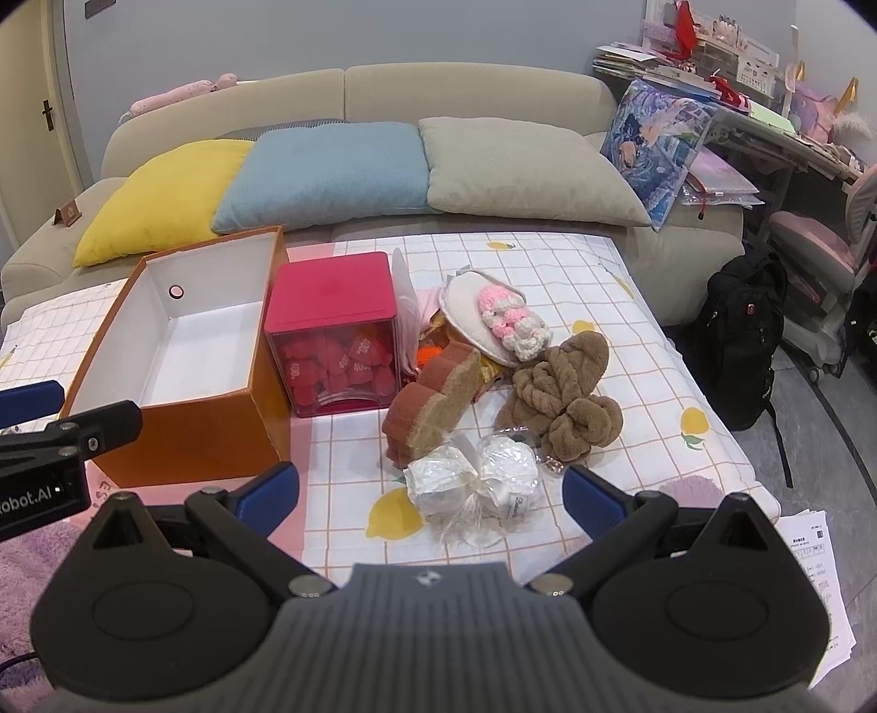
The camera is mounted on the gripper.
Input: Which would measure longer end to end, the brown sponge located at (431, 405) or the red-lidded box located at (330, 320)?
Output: red-lidded box
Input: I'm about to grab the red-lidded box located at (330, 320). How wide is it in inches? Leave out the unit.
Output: 4
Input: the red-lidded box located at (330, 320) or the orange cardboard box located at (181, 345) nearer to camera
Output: red-lidded box
